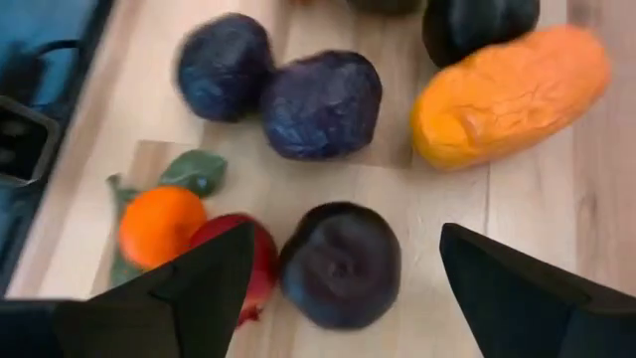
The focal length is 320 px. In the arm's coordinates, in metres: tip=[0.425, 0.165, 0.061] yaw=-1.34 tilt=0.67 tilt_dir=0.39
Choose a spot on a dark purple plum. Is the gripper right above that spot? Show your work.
Dark purple plum: pixel (341, 264)
Where the gripper would land: (351, 242)
Gap right in the picture ≈ -0.004 m
Gap up in the picture ≈ -0.008 m
Picture right, in the arm's axes = (cos(yaw), sin(yaw)) = (cos(-1.34), sin(-1.34)) = (0.229, -0.973)
Picture up, in the arm's axes = (-sin(yaw), cos(yaw)) = (0.973, 0.229)
Move = gap right × picture right + gap up × picture up = -0.004 × (0.229, -0.973) + (-0.008) × (0.973, 0.229) = (-0.009, 0.002) m
Target = tip + move = (0.425, 0.165) + (-0.009, 0.002) = (0.416, 0.167) m
Length of the move = √((-0.009)² + 0.002²) = 0.009 m
Lined up (within 0.02 m)? 0.009 < 0.02, so yes
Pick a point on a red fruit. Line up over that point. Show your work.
Red fruit: pixel (263, 263)
Where the gripper would land: (351, 242)
Gap right in the picture ≈ -0.041 m
Gap up in the picture ≈ -0.007 m
Picture right, in the arm's axes = (cos(yaw), sin(yaw)) = (cos(-1.34), sin(-1.34)) = (0.229, -0.973)
Picture up, in the arm's axes = (-sin(yaw), cos(yaw)) = (0.973, 0.229)
Move = gap right × picture right + gap up × picture up = -0.041 × (0.229, -0.973) + (-0.007) × (0.973, 0.229) = (-0.016, 0.038) m
Target = tip + move = (0.425, 0.165) + (-0.016, 0.038) = (0.409, 0.203) m
Length of the move = √((-0.016)² + 0.038²) = 0.041 m
Lined up already (within 0.02 m)? 0.041 ≥ 0.02, so no
